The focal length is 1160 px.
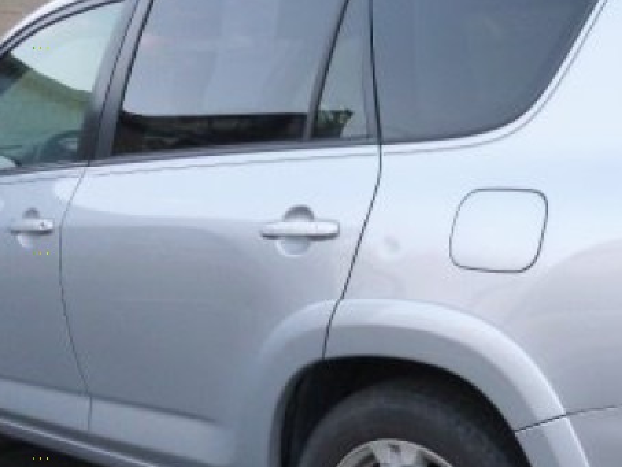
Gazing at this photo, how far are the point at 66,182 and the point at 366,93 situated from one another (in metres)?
1.16

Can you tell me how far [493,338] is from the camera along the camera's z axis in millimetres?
2392

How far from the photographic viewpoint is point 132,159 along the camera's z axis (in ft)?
11.3

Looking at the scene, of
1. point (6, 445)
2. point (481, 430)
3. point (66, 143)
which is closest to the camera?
point (481, 430)

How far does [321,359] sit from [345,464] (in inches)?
10.5

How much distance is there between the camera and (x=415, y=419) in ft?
8.49

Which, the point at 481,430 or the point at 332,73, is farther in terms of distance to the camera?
the point at 332,73

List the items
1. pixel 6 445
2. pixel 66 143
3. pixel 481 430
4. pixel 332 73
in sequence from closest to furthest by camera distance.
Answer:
pixel 481 430 → pixel 332 73 → pixel 66 143 → pixel 6 445

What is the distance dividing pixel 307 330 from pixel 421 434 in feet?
1.27

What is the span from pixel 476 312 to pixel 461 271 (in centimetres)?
10

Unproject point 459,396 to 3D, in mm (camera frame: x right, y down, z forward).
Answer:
(333, 366, 2583)

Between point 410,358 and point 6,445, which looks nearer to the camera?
point 410,358

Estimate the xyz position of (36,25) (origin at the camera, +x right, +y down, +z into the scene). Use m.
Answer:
(-0.88, -0.67, 3.99)

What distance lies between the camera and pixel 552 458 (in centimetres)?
233

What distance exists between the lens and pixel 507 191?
2.44m

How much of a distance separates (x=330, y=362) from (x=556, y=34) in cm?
94

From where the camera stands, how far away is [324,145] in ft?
9.54

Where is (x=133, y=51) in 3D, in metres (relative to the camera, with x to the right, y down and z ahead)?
(-0.51, -0.53, 3.56)

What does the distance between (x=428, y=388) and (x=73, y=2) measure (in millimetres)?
1945

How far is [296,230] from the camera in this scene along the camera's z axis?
9.28 feet

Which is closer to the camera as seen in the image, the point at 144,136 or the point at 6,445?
the point at 144,136

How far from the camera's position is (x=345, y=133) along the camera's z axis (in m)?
2.89

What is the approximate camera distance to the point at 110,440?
350 cm
